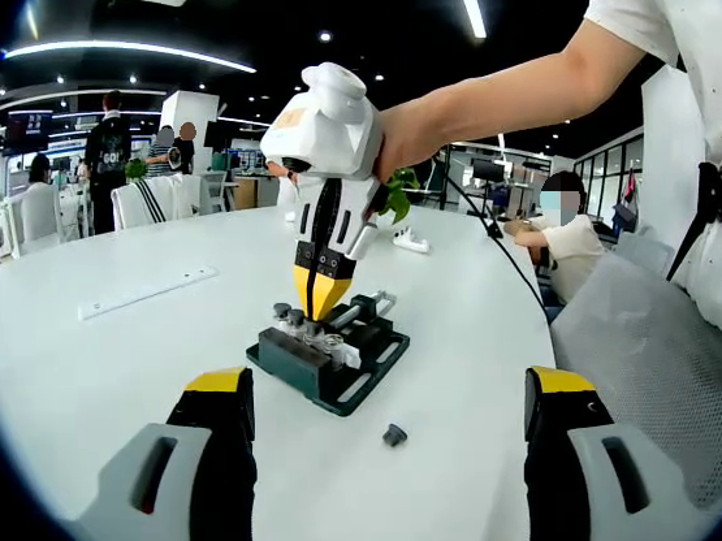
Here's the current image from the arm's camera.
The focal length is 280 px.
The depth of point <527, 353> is 32.0 centimetres.
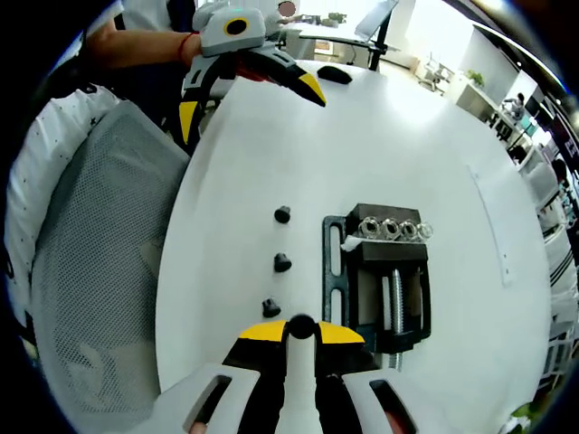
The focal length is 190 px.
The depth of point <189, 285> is 18.6 centimetres.
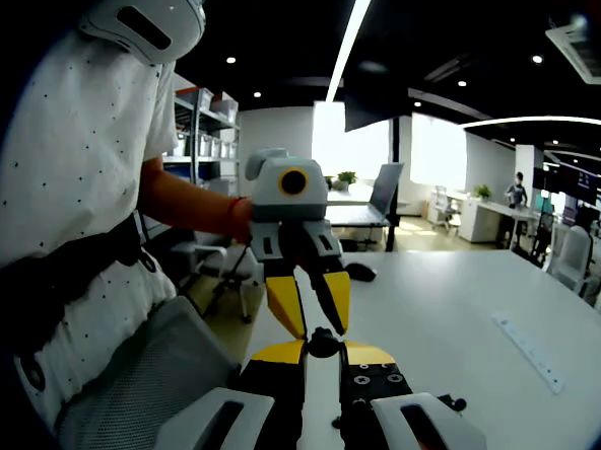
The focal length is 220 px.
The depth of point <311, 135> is 436.5 centimetres.
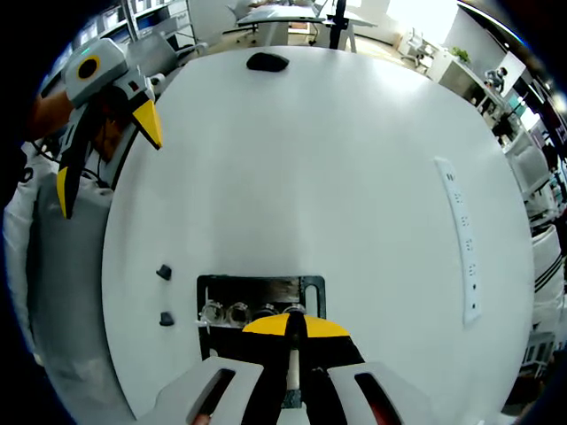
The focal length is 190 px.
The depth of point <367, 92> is 30.0 centimetres.
